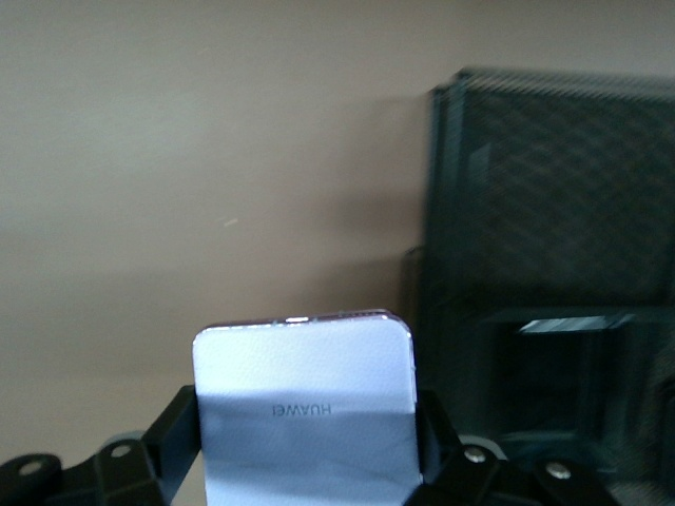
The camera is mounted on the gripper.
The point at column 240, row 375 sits 13.8 cm from the camera.
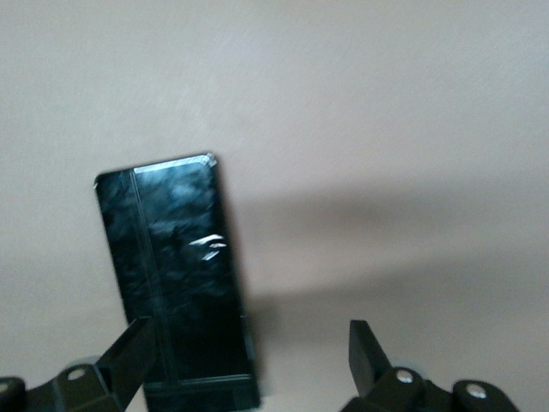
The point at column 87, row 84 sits 19.3 cm from the camera.
